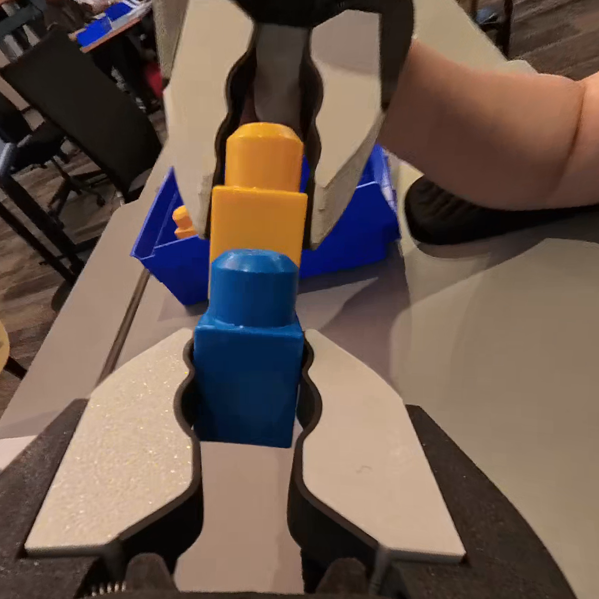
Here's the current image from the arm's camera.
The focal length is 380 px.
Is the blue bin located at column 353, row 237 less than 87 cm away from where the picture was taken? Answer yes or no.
Yes
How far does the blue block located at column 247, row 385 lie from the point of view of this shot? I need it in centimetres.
11.0 cm
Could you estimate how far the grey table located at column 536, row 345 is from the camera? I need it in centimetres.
33.2 cm
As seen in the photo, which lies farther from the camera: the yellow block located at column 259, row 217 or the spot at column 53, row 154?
The spot at column 53, row 154
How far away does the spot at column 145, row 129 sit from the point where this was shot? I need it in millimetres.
1511 mm
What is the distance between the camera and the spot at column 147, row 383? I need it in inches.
3.7 in
